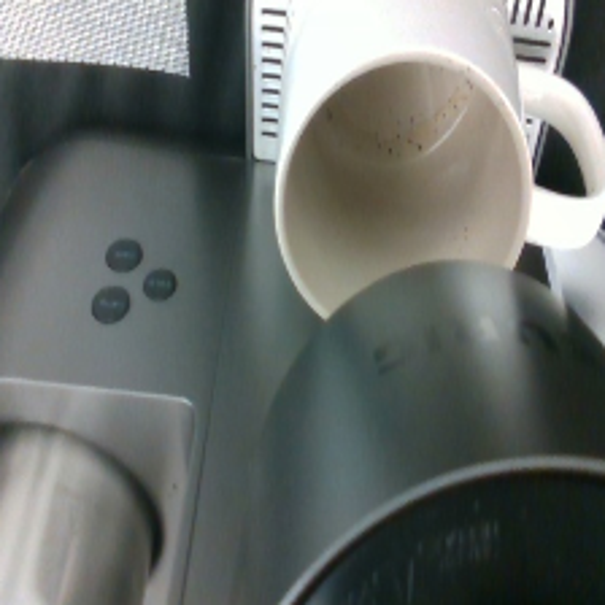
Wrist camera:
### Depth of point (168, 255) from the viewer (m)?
0.311 m

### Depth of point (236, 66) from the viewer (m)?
0.346 m

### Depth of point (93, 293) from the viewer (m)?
0.296 m

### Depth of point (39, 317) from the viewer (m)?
0.287 m

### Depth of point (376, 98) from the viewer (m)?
0.324 m

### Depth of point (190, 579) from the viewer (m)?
0.229 m

